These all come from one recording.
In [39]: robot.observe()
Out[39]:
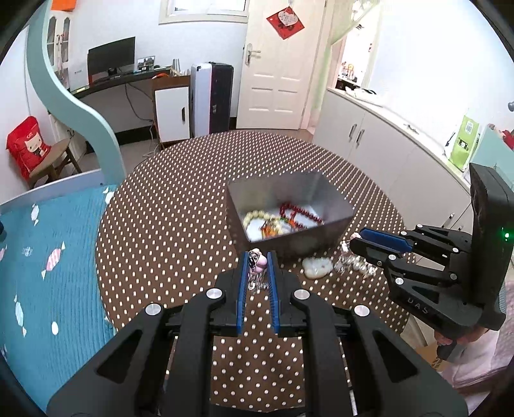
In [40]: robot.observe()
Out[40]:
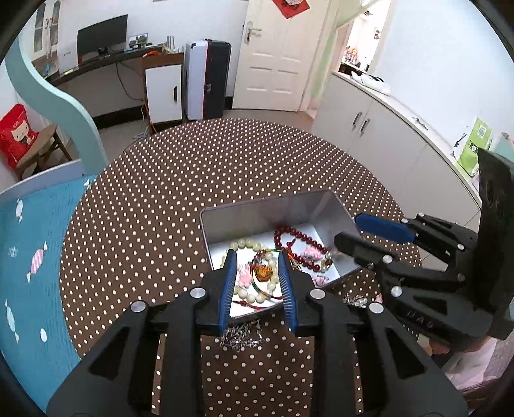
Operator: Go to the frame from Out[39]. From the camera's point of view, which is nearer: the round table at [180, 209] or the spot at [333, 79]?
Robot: The round table at [180, 209], it seems.
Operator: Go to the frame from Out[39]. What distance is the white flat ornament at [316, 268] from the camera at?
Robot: It's about 9.3 inches away.
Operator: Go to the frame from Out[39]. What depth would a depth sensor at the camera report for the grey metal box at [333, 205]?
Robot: It's about 10.6 inches away.
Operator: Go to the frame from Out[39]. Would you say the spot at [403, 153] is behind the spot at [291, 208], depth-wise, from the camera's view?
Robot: Yes.
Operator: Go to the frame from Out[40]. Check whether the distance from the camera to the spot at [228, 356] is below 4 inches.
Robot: No.
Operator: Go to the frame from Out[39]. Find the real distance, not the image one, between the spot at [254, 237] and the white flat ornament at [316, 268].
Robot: About 3.6 inches, straight-line.
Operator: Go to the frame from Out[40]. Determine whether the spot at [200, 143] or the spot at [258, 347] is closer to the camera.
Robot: It's the spot at [258, 347].
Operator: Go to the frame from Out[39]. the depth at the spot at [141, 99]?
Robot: Approximately 62.4 inches.
